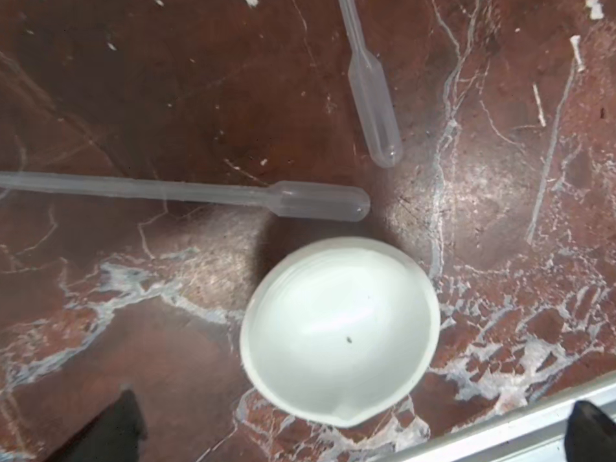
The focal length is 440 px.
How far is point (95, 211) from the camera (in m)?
0.14
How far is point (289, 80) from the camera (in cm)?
14.3
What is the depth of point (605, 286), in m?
0.18
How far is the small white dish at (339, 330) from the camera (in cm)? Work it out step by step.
True span ~ 6.6 cm
Edge pixels: (297, 417), (384, 242)
Span in pixels = sqrt((384 - 297)**2 + (417 - 242)**2) = 195 px
Depth = focal length * true span / span in pixels = 440 * 6.6 / 195 = 14.9 cm
